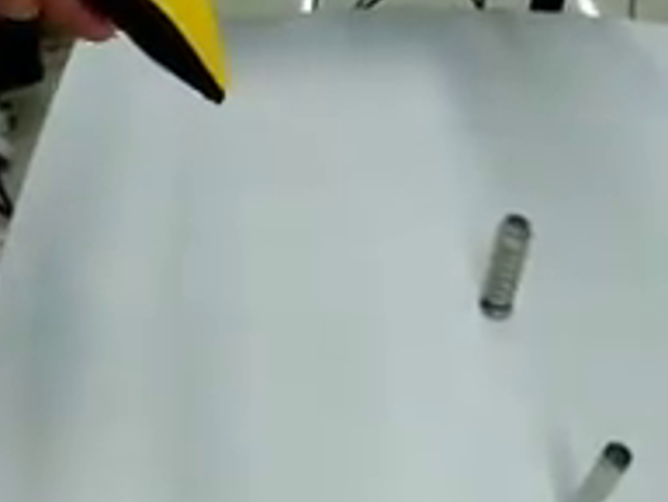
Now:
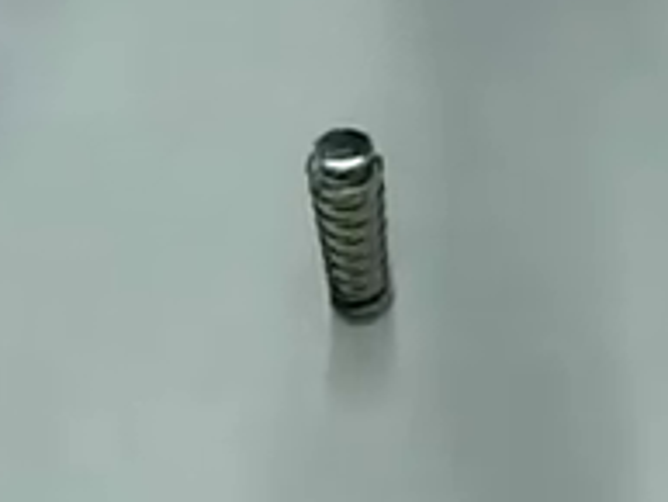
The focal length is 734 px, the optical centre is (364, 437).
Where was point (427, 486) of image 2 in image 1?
[551, 393]
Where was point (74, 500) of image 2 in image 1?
[359, 418]
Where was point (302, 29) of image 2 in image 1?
[407, 161]
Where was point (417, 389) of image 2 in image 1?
[533, 350]
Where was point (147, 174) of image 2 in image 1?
[343, 246]
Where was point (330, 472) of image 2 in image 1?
[502, 391]
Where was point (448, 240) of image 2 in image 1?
[528, 279]
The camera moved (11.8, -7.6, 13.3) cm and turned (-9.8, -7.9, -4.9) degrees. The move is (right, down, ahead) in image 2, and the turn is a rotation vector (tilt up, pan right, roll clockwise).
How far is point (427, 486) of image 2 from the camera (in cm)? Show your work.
In image 1: (551, 393)
Lens distortion: small
Without the rotation = (551, 393) rotated by (9.8, 7.9, 4.9) degrees = (679, 281)
Disparity in x = 679 - 427 = 252 px
Pixels from centre = 679 - 364 = 315 px
Depth = (focal length · move right - pixels from centre · move ahead) / disparity = (734 · 11.8 - 315 · 13.3) / 252 = (8661.2 - 4189.5) / 252 = 4471.7 / 252 = 17.7 cm
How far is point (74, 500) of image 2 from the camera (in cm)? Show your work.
In image 1: (359, 418)
Lens distortion: too large to triangulate
Depth ≈ 17.6 cm
